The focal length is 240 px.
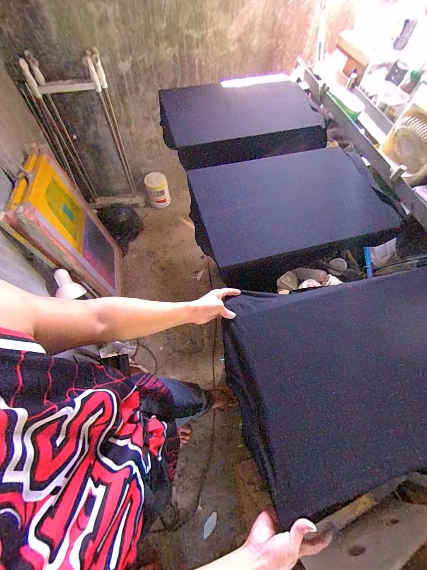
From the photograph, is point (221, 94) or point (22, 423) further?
point (221, 94)

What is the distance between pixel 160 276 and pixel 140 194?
670 mm

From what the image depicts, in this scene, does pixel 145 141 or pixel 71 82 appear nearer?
pixel 71 82

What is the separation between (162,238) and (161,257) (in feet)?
0.508

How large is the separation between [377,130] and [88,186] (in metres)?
1.781

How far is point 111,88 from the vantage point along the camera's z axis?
1.325 metres

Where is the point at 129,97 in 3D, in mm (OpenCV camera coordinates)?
(-508, -1133, 1449)

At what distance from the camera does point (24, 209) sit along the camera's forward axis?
838mm

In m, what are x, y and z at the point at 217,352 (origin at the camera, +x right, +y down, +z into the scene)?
(0.022, 0.414, 1.477)

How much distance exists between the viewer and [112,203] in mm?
1850

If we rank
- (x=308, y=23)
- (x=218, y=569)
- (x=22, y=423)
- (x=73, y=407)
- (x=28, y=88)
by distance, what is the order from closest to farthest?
(x=22, y=423)
(x=73, y=407)
(x=218, y=569)
(x=28, y=88)
(x=308, y=23)

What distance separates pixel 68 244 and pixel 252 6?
178.3 centimetres

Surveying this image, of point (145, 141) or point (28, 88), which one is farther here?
point (145, 141)

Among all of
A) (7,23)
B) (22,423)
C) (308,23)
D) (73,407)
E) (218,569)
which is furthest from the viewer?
(308,23)

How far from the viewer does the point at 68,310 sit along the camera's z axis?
34.7cm

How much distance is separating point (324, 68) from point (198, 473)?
2.245m

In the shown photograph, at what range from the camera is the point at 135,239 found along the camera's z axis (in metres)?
1.774

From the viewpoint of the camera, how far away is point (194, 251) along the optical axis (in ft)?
5.925

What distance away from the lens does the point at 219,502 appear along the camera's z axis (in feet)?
3.780

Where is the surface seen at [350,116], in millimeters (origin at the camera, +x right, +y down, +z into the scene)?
(643, -789, 1125)

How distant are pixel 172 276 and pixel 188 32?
1.459 metres

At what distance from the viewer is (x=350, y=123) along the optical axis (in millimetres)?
1162

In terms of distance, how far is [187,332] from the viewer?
1532 mm
